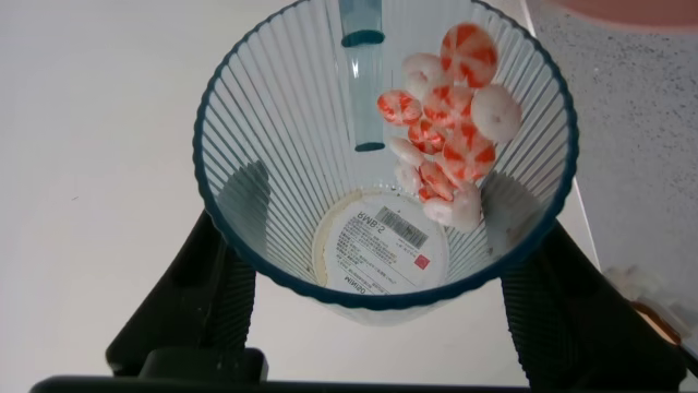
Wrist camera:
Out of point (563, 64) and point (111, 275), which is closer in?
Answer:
Point (563, 64) is in front.
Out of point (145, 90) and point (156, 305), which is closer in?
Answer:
Point (156, 305) is in front.
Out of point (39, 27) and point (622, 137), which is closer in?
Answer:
Point (39, 27) is in front.
